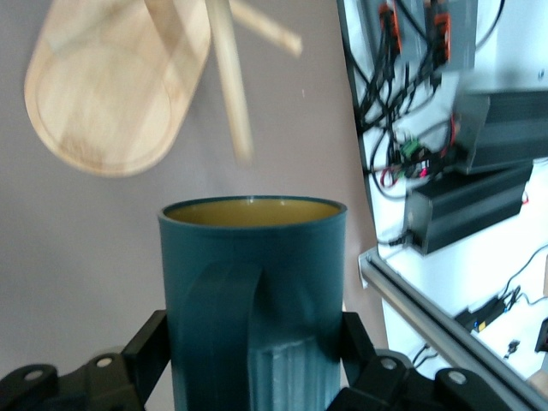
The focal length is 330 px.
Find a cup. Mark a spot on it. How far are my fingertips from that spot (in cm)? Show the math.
Where the fingertips would meet: at (255, 334), depth ~ 16.4 cm
Cup: at (253, 265), depth ~ 10.4 cm
Forward = object depth - fingertip depth = 10.4 - 16.4 = -6.0 cm
Right of the fingertips ~ 0.3 cm
Down from the fingertips ~ -4.5 cm
Distance = sqrt(forward**2 + right**2 + down**2) = sqrt((-6.0)**2 + 0.3**2 + (-4.5)**2) = 7.5 cm
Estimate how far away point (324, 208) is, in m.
0.151
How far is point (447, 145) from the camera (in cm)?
54.1
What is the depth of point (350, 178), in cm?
50.6
